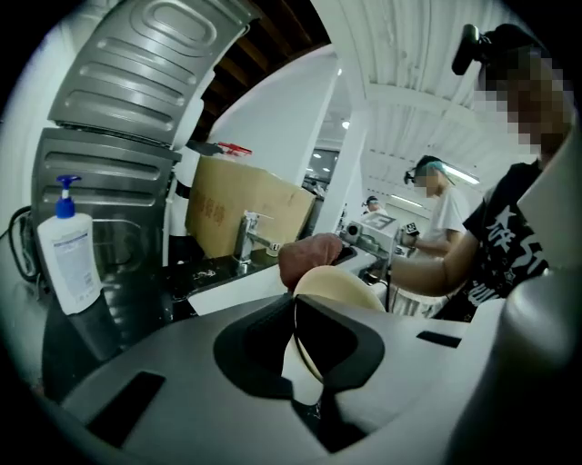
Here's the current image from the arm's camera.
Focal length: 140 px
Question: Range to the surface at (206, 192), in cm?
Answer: 60.0 cm.

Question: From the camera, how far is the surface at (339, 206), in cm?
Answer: 170.4 cm.

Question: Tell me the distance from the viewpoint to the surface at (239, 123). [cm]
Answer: 137.5 cm.

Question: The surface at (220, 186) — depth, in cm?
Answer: 54.5 cm.

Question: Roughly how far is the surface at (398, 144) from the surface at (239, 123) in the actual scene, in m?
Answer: 2.890 m.

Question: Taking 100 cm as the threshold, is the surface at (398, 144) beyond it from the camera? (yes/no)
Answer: Yes.

